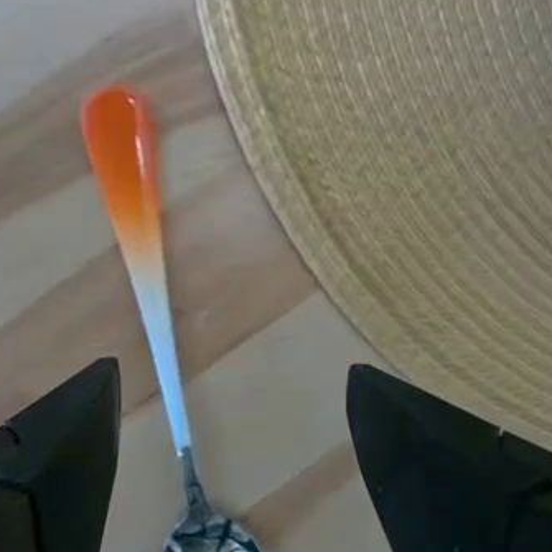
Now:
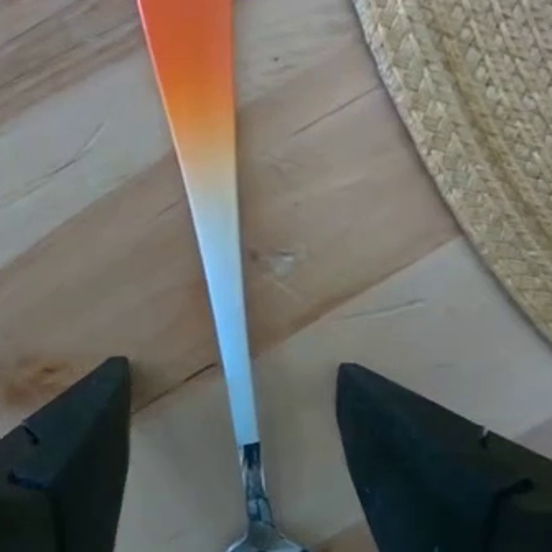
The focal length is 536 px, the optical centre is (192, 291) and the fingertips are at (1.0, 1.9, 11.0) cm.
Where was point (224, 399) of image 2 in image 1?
[164, 416]
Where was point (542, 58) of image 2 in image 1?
[362, 169]
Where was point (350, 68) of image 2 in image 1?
[237, 180]
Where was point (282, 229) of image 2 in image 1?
[198, 293]
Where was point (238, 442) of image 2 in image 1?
[176, 446]
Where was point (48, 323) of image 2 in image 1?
[28, 375]
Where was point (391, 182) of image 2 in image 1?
[271, 256]
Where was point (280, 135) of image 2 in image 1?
[192, 228]
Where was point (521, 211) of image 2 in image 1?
[357, 271]
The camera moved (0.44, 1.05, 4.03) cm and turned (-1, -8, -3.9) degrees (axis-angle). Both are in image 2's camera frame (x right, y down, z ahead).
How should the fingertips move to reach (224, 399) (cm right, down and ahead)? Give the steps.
Same point in image 1: (164, 416)
Lens distortion: small
Without the rotation = (164, 416) rotated by (1, 8, 3.9) degrees = (231, 407)
Shift in y = 407 - 399 = 8 px, too small to triangulate
Estimated depth ≈ 11.0 cm
Right of the camera = (x - centre x) × depth / focal length = (224 - 192) × 11.0 / 536 = 0.7 cm
Down from the camera = (y - centre y) × depth / focal length = (399 - 291) × 11.0 / 536 = 2.2 cm
From the fingertips = (right, down, depth) - fingertips = (0.7, 2.2, 11.0) - (1.0, 1.9, 11.0) = (-0.3, 0.3, 0.0) cm
Between the fingers? yes
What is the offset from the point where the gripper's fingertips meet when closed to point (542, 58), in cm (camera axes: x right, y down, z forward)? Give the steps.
Same point in image 1: (362, 169)
Lens distortion: small
Without the rotation = (362, 169) rotated by (1, 8, 3.9) degrees = (459, 167)
Shift in y = 167 - 58 = 109 px
Pixels from centre = 167 - 291 = -124 px
Depth = (focal length × move down - pixels from centre × move ahead) / shift = (536 × 1.05 - (-124) × 4.03) / 109 = (562.8 - (-499.72)) / 109 = 1062.52 / 109 = 9.7 cm
Right of the camera = (x - centre x) × depth / focal length = (542 - 192) × 9.7 / 536 = 6.3 cm
Down from the camera = (y - centre y) × depth / focal length = (58 - 291) × 9.7 / 536 = -4.2 cm
From the fingertips = (right, down, depth) - fingertips = (6.3, -4.2, 9.7) - (1.0, 1.9, 11.0) = (5.3, -6.1, -1.3) cm
Between the fingers? no
